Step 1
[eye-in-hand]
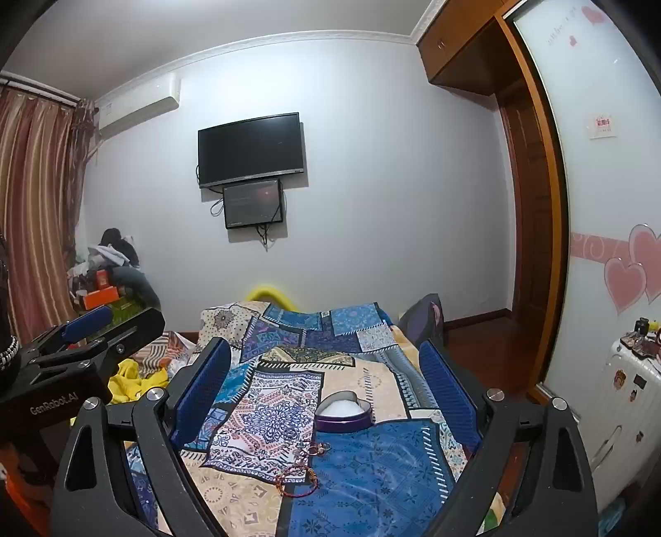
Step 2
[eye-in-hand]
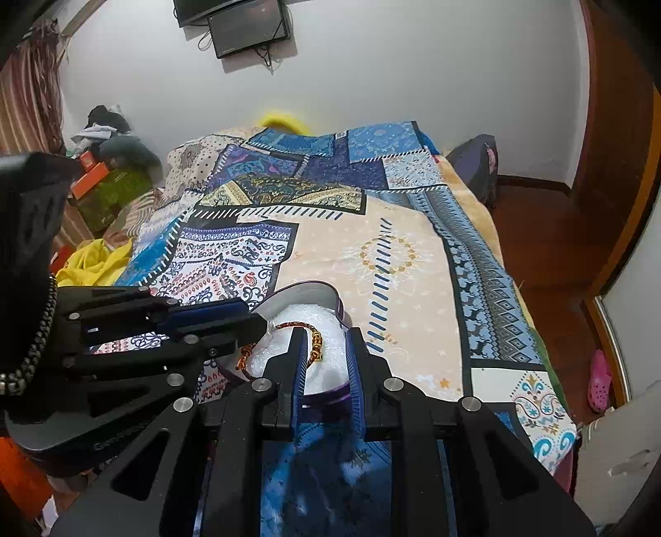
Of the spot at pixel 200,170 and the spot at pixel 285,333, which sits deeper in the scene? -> spot at pixel 200,170
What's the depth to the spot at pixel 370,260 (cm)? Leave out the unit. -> 24
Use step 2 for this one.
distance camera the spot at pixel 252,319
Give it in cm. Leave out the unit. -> 14
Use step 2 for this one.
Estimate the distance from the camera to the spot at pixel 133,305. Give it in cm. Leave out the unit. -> 11
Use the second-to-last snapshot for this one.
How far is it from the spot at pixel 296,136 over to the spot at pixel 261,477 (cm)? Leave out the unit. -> 171
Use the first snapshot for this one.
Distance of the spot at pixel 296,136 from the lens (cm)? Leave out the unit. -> 150
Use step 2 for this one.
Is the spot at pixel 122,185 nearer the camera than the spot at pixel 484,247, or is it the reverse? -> spot at pixel 484,247
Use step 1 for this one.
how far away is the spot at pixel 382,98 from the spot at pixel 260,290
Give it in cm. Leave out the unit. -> 167
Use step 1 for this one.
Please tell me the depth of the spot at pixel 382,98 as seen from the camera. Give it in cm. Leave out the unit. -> 153
